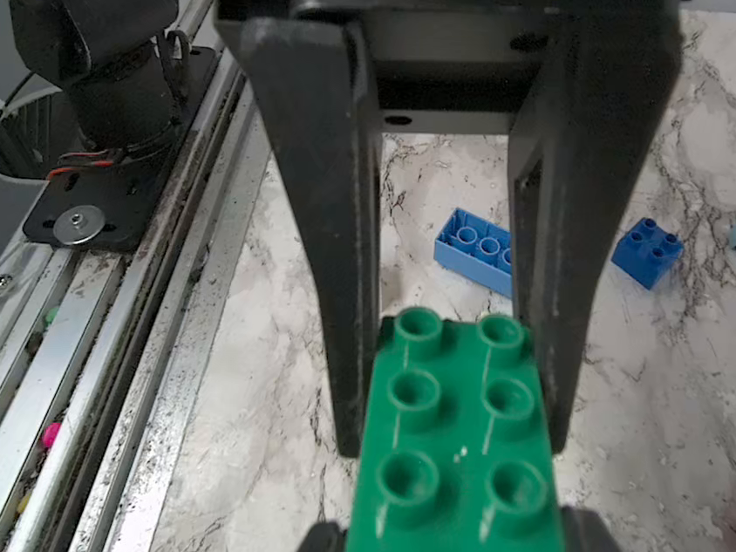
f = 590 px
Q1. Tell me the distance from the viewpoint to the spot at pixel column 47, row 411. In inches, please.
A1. 13.4 inches.

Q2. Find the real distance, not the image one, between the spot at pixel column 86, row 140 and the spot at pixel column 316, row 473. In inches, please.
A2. 10.7 inches.

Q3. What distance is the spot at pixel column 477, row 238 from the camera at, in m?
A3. 0.384 meters.

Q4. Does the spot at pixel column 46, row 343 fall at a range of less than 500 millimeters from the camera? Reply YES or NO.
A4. YES.

